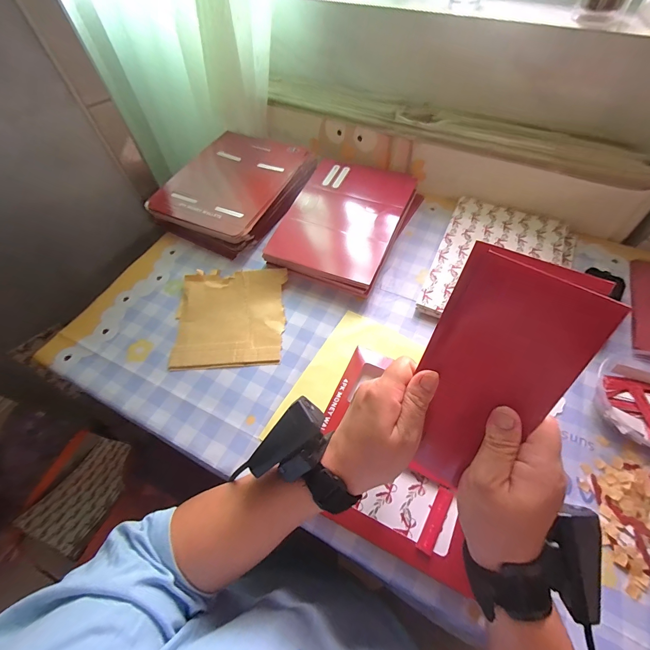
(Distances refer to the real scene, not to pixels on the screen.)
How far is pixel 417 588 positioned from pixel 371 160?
0.651 meters

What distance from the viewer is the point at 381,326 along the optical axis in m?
0.454

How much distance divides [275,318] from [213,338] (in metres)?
0.090

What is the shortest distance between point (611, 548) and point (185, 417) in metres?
0.467

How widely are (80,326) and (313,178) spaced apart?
444mm

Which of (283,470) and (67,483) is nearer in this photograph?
(283,470)

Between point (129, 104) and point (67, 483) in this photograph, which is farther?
point (129, 104)

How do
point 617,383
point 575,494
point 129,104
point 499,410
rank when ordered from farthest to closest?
point 129,104 > point 617,383 > point 575,494 > point 499,410

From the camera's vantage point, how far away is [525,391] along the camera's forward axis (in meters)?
0.231

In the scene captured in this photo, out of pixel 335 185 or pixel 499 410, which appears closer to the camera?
pixel 499 410

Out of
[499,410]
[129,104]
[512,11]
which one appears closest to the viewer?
[499,410]

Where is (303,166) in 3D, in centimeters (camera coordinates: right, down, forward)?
(-4.1, -29.7, 60.5)

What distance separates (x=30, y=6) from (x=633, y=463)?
0.895 meters

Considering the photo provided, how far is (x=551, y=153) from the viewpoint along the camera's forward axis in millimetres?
517

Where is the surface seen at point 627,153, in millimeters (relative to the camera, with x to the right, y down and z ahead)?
(446, -253, 477)

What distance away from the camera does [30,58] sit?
2.363 ft

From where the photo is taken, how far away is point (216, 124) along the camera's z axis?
2.254ft

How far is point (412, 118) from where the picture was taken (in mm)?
560

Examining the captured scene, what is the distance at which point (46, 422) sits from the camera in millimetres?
894

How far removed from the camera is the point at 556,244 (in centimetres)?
51.0

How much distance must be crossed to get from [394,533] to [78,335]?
0.483 metres

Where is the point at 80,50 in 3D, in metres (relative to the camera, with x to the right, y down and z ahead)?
(-0.367, -0.412, 0.484)

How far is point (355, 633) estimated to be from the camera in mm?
329
